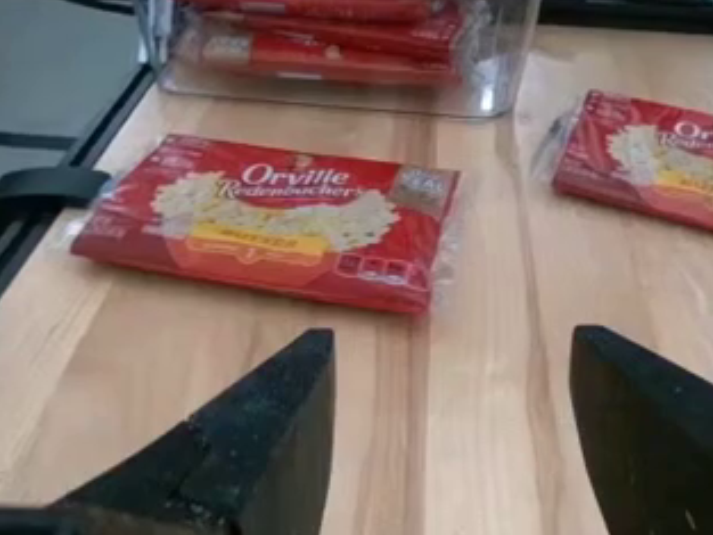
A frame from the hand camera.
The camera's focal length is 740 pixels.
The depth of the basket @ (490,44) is 41.1cm.
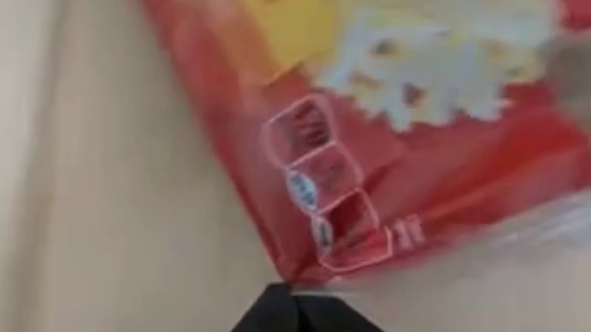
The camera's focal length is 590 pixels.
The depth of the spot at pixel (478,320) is 12.1cm.
